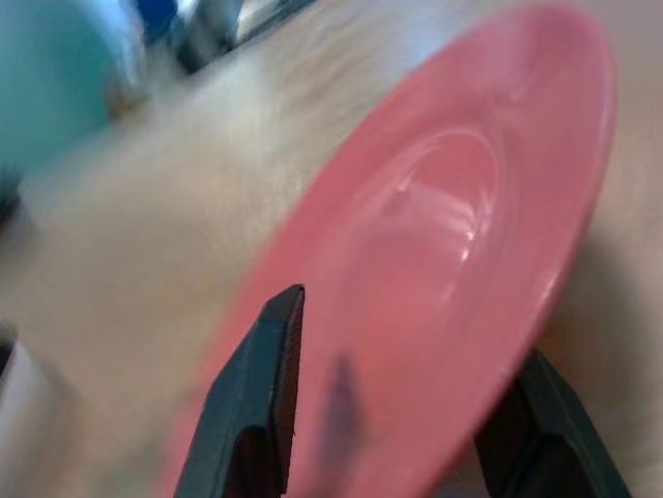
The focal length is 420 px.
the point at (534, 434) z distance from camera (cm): 6.9
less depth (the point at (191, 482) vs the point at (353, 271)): point at (191, 482)
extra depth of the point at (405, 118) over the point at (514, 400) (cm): 12.3
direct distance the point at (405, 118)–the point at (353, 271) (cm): 7.7
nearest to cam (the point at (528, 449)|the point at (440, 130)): point at (528, 449)
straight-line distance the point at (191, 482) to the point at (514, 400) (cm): 5.5
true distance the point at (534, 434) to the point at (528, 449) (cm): 0.3
